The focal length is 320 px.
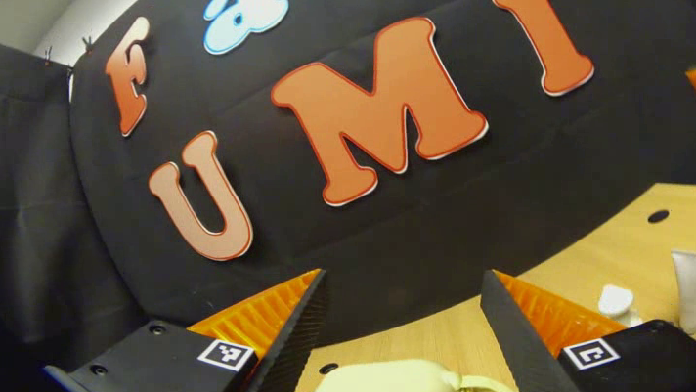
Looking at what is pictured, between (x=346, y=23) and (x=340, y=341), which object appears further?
(x=340, y=341)

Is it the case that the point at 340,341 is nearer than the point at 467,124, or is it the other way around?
the point at 467,124

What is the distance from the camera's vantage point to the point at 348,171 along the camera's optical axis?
662 millimetres

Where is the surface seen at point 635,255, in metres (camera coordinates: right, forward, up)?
(0.610, 0.461, -0.190)

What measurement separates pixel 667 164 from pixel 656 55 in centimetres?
37.7

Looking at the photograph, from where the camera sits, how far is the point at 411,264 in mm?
703

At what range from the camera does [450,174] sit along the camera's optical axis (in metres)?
0.64

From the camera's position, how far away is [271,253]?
744 millimetres

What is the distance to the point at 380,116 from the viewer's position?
2.041 ft

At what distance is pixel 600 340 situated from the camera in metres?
0.06

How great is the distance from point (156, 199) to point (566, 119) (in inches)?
42.73

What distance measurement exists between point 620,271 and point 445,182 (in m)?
0.47

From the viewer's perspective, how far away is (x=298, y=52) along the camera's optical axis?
2.043ft

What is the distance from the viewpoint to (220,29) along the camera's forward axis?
64.1cm

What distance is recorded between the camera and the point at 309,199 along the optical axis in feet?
2.29

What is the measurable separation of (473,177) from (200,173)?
0.65 m

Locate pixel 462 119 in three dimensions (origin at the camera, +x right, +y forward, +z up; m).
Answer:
(0.237, 0.598, 0.177)

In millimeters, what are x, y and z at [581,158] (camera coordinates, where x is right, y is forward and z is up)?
(549, 588, 80)

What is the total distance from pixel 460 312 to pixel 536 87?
67.1 cm

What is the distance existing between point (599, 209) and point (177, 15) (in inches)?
51.21

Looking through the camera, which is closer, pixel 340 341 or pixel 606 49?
pixel 606 49
